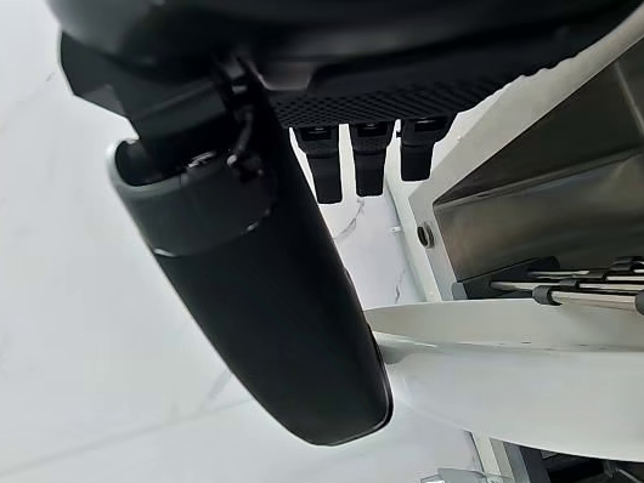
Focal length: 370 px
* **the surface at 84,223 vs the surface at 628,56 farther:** surface at 84,223
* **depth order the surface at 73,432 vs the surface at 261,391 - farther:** surface at 73,432
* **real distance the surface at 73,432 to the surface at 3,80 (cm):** 54.8
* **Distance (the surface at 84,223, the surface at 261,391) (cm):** 56.7
